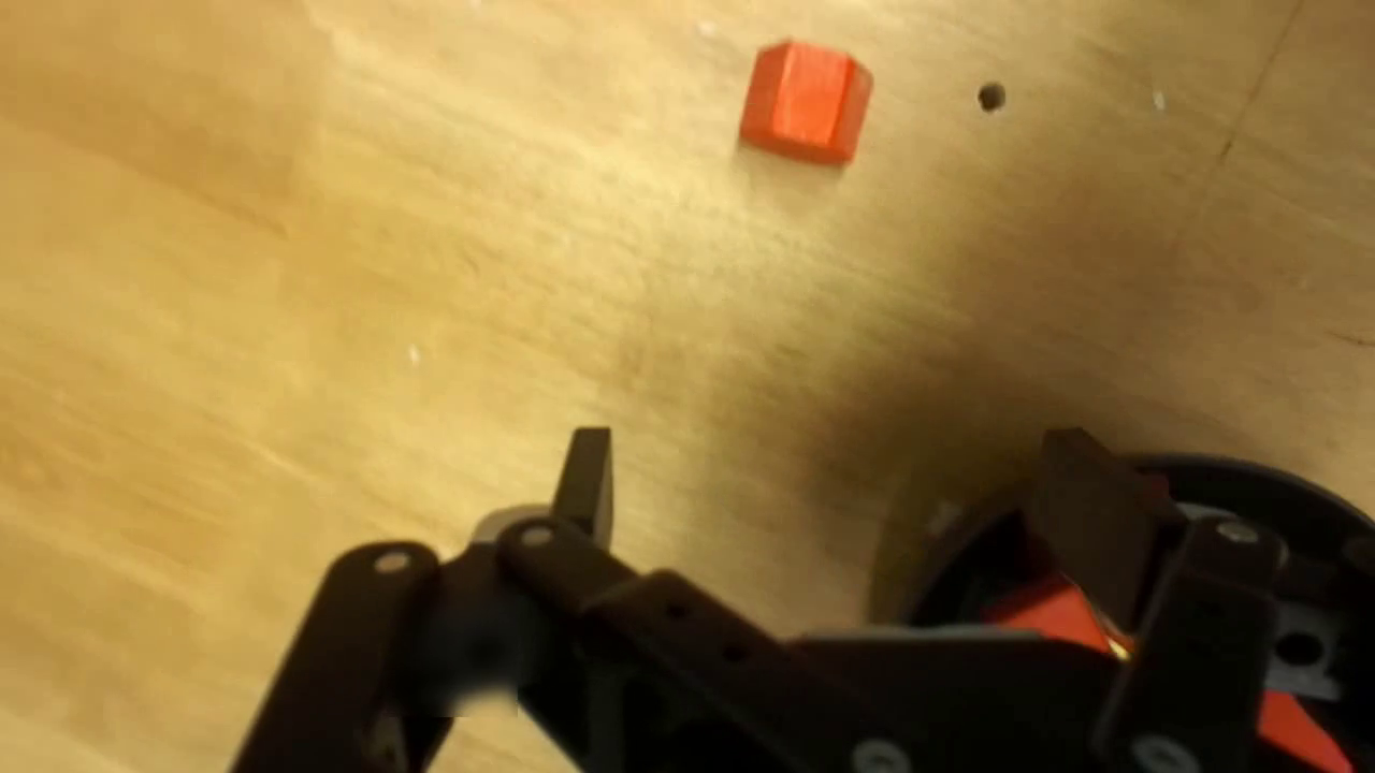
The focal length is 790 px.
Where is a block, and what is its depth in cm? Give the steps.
Position in the image: (806, 106)
Opposite edges: (748, 88), (863, 117)
Apparent size = √((863 - 748)² + (117 - 88)²) = 119 px
Actual size ≈ 3.9 cm
Depth = focal length · actual size / apparent size = 790 · 3.9 / 119 = 25.9 cm
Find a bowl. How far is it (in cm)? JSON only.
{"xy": [1274, 479], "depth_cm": 22.1}
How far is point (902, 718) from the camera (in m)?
0.073
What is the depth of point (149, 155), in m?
0.298
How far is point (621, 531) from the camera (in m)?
0.304
